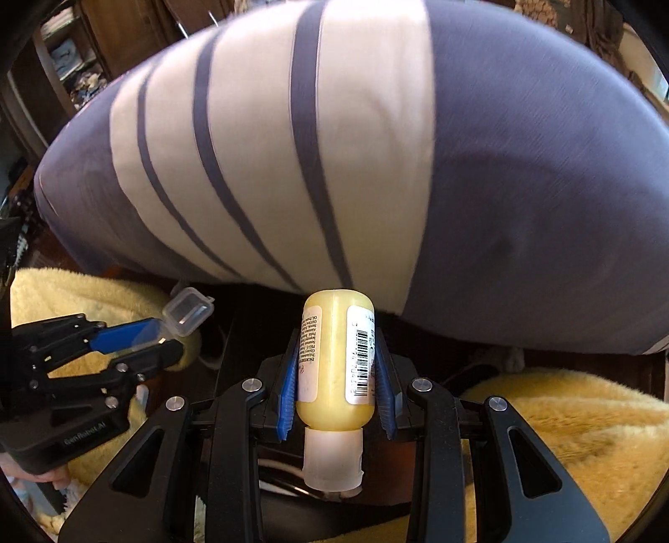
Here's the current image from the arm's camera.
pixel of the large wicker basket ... Large wicker basket not visible.
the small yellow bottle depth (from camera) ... 8.8 cm.
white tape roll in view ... N.
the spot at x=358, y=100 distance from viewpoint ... 7.3 cm.
